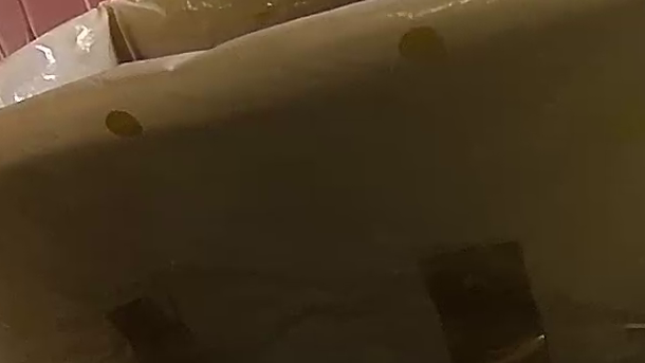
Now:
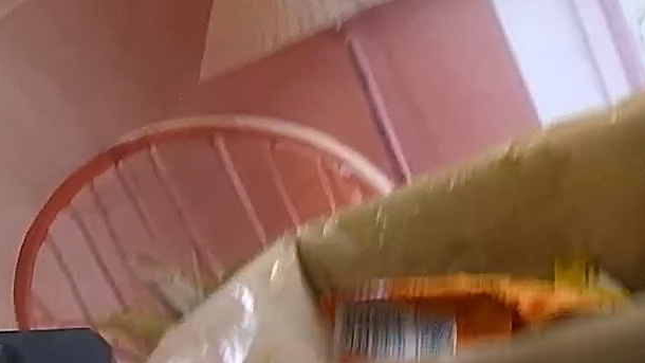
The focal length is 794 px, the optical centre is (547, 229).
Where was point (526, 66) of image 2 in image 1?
out of view
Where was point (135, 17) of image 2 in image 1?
out of view
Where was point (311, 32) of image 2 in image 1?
out of view
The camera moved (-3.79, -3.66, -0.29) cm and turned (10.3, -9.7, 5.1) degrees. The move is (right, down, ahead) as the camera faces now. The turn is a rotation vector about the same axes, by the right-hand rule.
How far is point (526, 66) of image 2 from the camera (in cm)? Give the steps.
Match in image 1: out of view, so can't triangulate
Depth by eye ≈ 56.8 cm
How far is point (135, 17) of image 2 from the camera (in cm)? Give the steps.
Match in image 1: out of view, so can't triangulate
Depth by eye ≈ 52.3 cm
